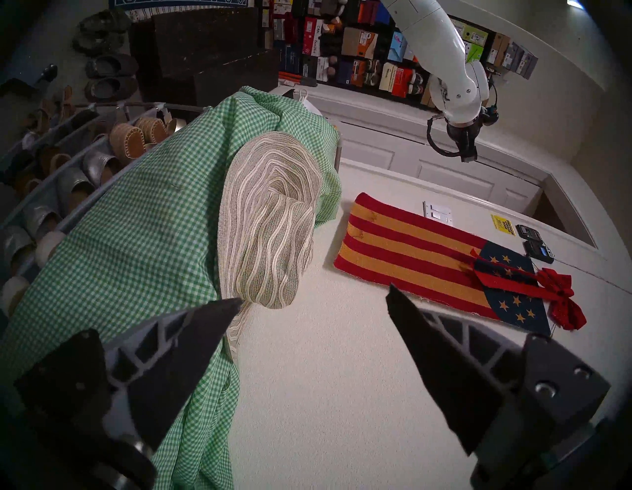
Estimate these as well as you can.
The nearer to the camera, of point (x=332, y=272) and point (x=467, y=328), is point (x=467, y=328).
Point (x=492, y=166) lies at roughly 1584 mm from the camera.
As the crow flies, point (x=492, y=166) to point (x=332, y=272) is 1677 mm.
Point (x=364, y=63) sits 1669 mm from the camera.
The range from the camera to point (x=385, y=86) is 1734 mm.
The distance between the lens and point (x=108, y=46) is 686 mm.
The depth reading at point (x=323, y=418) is 429 mm.
